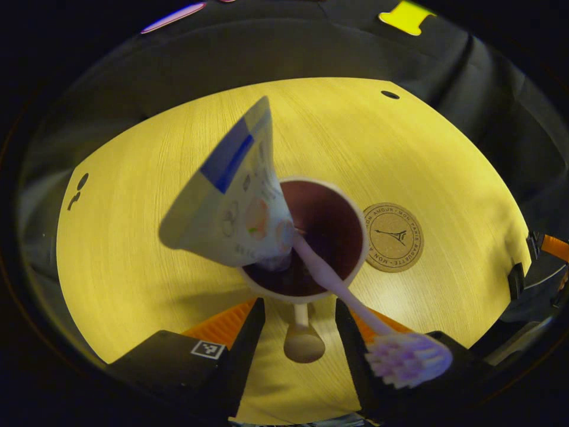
Query: how far apart the coaster at x=393, y=237 and the spot at x=399, y=90
a. 2358 mm
b. 529 mm
c. 1117 mm
Result: b
Query: Please report the distance between the lens and the coaster at x=393, y=237.
a. 196 mm
b. 72 mm
c. 119 mm
Result: a
Query: What's the z-distance of the spot at x=399, y=90 from the camera?
a. 371 mm
b. 235 mm
Result: a
Query: Check if the spot at x=386, y=220 is closer to camera than the spot at x=177, y=176.
a. Yes
b. No
Result: a
Query: Work out how much farther the spot at x=439, y=218 lies from the camera than the spot at x=444, y=263 does.
a. 27 mm
b. 3 mm
c. 13 mm
d. 6 mm
Result: a
Query: Estimate depth: the spot at x=411, y=201.
a. 455 mm
b. 962 mm
c. 215 mm
Result: c
